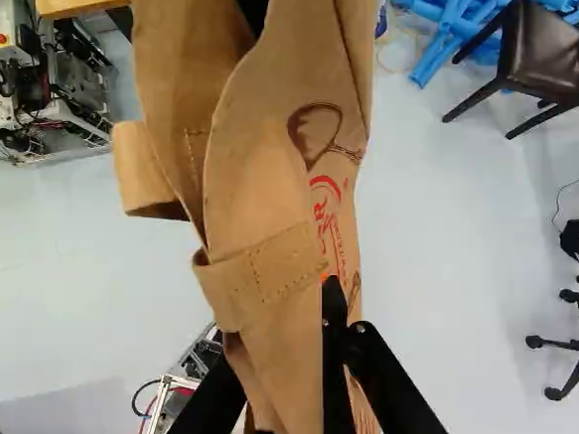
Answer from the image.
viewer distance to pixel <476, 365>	123 centimetres
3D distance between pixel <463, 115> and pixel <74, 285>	231 centimetres
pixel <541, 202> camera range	132 centimetres
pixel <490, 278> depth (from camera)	127 centimetres
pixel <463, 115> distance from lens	135 centimetres
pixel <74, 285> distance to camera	125 centimetres
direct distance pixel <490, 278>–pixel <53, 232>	237 centimetres
